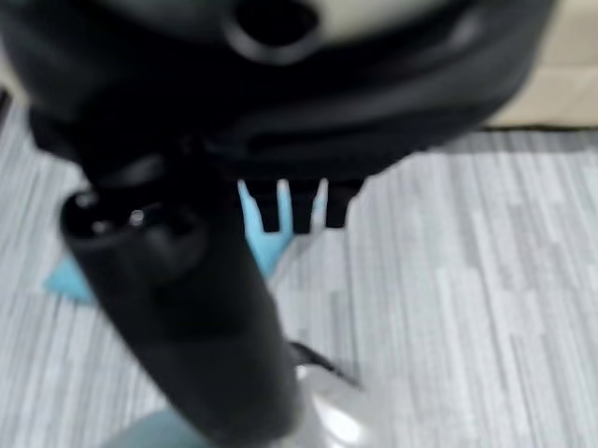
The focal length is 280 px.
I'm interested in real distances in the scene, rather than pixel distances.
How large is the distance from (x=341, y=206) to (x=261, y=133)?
8.5 centimetres

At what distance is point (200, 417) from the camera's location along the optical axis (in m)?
0.098

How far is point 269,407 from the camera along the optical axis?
11.5cm

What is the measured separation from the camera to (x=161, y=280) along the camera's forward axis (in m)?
0.069

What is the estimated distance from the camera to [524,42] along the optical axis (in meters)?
0.061

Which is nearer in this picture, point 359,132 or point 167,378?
point 359,132

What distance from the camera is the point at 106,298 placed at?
0.069 m

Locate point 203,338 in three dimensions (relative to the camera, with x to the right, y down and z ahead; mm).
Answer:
(-27, 30, 81)

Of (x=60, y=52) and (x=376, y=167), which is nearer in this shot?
(x=60, y=52)

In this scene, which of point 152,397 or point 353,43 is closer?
point 353,43

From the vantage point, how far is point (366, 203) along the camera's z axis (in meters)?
0.699

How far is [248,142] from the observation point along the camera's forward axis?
0.062 metres

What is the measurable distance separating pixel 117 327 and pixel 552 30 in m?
0.650

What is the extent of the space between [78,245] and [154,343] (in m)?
0.033

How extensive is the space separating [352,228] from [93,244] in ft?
2.077

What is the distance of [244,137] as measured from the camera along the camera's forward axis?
0.202 ft

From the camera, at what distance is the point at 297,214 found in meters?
0.143

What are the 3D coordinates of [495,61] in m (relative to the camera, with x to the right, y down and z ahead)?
(0.043, -0.037, 0.061)

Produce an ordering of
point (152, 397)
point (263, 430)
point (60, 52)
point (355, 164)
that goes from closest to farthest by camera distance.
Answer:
point (60, 52)
point (355, 164)
point (263, 430)
point (152, 397)

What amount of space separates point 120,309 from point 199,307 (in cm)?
1.9

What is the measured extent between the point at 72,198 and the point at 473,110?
9.8cm

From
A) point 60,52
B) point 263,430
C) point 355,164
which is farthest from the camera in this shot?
point 263,430

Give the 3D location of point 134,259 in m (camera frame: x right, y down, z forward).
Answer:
(-0.037, 0.006, 0.064)
